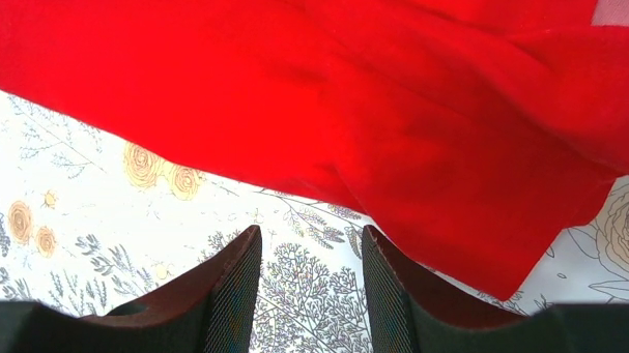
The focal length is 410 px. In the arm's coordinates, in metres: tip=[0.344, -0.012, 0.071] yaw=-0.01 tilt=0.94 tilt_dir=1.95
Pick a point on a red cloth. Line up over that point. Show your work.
Red cloth: pixel (419, 79)
Where the gripper would land: (365, 219)
Error right in the image ≈ 0.036 m
Error up in the image ≈ 0.054 m
Image right, in the arm's axes = (cos(yaw), sin(yaw)) = (cos(-0.01), sin(-0.01)) = (1.000, -0.010)
Image up, in the arm's axes = (-sin(yaw), cos(yaw)) = (0.010, 1.000)
Move = error right × image right + error up × image up = 0.036 × (1.000, -0.010) + 0.054 × (0.010, 1.000) = (0.037, 0.054) m
Target = tip + move = (0.344, -0.012) + (0.037, 0.054) = (0.381, 0.042) m
Distance to move = √(0.037² + 0.054²) = 0.065 m
Lined up before moving (within 0.02 m)? 0.065 ≥ 0.02, so no
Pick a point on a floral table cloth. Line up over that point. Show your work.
Floral table cloth: pixel (93, 222)
Where the gripper would land: (365, 219)
Error right in the image ≈ -0.222 m
Error up in the image ≈ -0.016 m
Image right, in the arm's axes = (cos(yaw), sin(yaw)) = (cos(-0.01), sin(-0.01)) = (1.000, -0.010)
Image up, in the arm's axes = (-sin(yaw), cos(yaw)) = (0.010, 1.000)
Move = error right × image right + error up × image up = -0.222 × (1.000, -0.010) + (-0.016) × (0.010, 1.000) = (-0.222, -0.014) m
Target = tip + move = (0.344, -0.012) + (-0.222, -0.014) = (0.122, -0.026) m
Distance to move = √((-0.222)² + (-0.014)²) = 0.222 m
Lined up before moving (within 0.02 m)? 0.222 ≥ 0.02, so no
